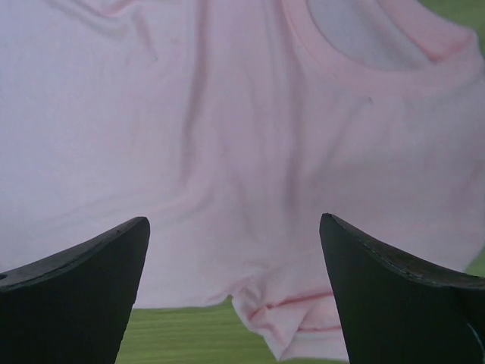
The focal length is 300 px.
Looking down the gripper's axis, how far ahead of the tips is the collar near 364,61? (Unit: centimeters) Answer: 13.2
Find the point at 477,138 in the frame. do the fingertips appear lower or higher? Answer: lower
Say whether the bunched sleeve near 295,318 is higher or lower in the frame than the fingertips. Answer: lower
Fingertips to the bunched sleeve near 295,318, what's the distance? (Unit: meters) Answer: 0.174
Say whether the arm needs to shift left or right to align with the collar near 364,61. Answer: right
